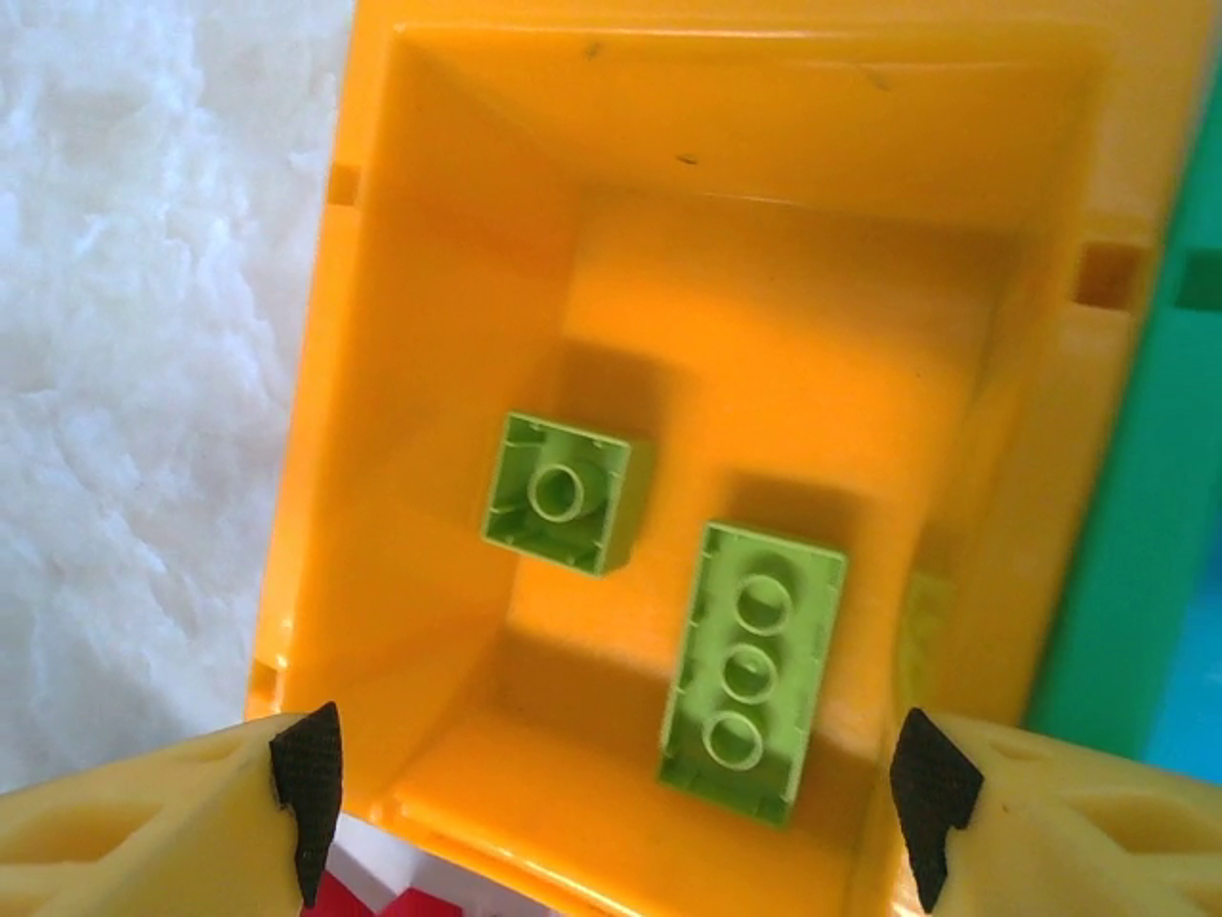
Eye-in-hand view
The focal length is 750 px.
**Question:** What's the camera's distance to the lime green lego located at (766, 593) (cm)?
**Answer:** 16.5cm

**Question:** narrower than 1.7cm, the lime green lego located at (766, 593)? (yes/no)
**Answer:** no

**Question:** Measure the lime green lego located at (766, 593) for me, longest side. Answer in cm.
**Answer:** 6.2cm

